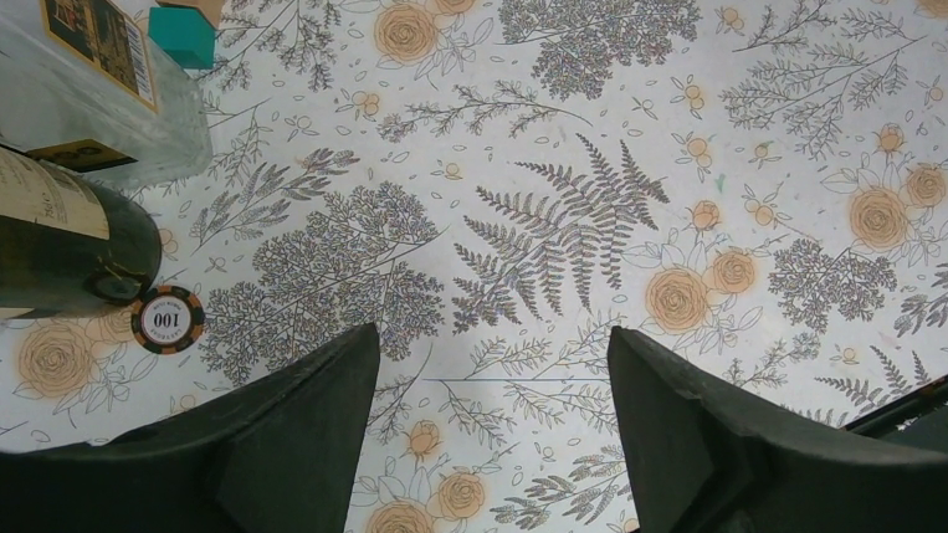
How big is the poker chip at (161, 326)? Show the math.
Actual size ~ 4.0 cm
Endpoints: (142, 346), (193, 295)
Apparent size = sqrt((193 - 142)**2 + (346 - 295)**2) = 72 px
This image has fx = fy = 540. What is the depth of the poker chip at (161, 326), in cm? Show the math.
Depth = focal length * actual size / apparent size = 540 * 4.0 / 72 = 30.0 cm
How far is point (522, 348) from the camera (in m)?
0.32
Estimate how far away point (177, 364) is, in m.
0.30
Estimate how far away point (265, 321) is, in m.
0.31
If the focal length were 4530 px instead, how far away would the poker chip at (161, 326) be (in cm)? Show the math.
Depth = focal length * actual size / apparent size = 4530 * 4.0 / 72 = 251.7 cm
